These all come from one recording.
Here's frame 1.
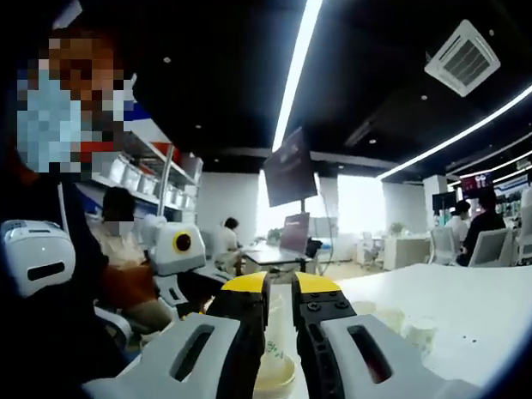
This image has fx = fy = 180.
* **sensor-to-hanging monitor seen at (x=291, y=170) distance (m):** 1.00
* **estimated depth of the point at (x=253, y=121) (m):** 2.96
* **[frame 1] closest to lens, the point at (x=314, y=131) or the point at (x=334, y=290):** point at (x=334, y=290)
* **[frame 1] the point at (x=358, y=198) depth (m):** 4.91
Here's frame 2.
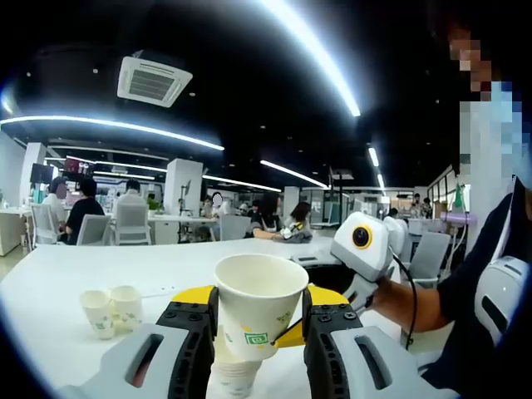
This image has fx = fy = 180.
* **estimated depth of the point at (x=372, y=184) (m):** 4.91
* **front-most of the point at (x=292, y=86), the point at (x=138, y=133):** point at (x=292, y=86)
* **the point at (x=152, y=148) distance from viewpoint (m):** 4.36
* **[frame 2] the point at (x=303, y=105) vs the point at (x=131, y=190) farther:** point at (x=303, y=105)
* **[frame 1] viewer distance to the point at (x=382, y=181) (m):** 5.05
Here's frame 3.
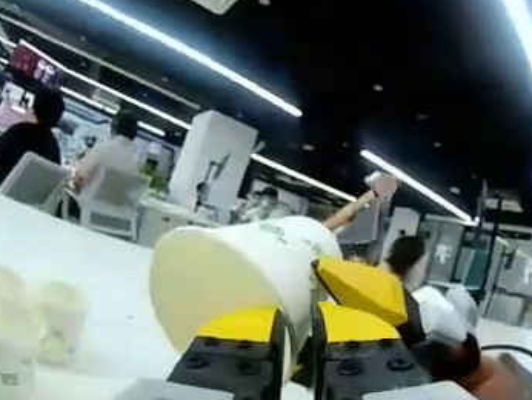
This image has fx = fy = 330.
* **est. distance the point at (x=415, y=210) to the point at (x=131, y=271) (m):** 5.49
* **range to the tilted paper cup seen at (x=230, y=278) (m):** 0.12
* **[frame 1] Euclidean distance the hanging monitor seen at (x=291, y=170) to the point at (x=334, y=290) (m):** 0.94
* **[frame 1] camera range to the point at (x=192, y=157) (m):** 3.46
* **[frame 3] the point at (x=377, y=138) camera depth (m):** 4.38
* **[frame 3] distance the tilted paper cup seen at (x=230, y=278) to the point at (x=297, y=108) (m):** 4.48
